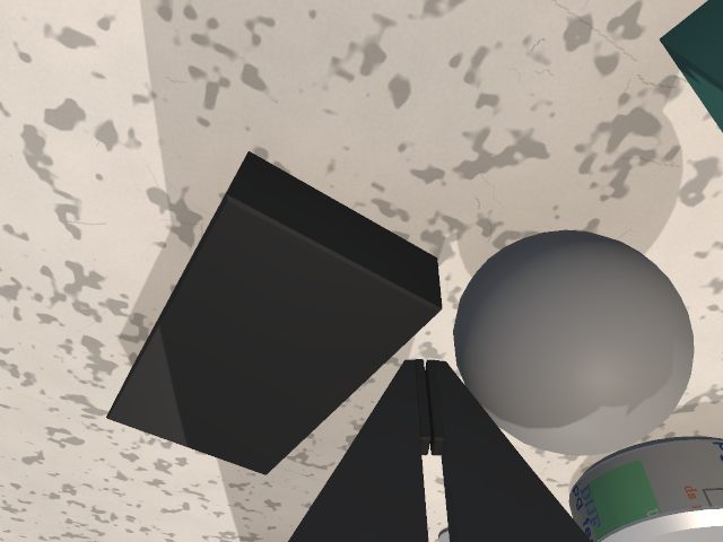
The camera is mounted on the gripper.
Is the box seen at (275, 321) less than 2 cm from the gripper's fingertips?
nope
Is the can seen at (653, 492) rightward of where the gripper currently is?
yep
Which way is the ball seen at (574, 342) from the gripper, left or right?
right
